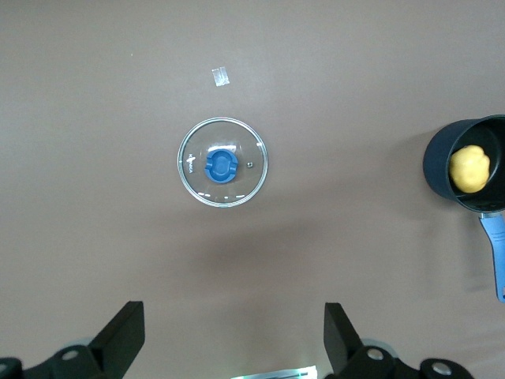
Would the gripper have to move left or right to meet the blue knob?
Answer:
left
I'd like the distance from the camera to the blue knob. Give it in cm.
Answer:
53.1
To get the blue knob straight ahead of the gripper, up or down in its camera view?
Answer:
up
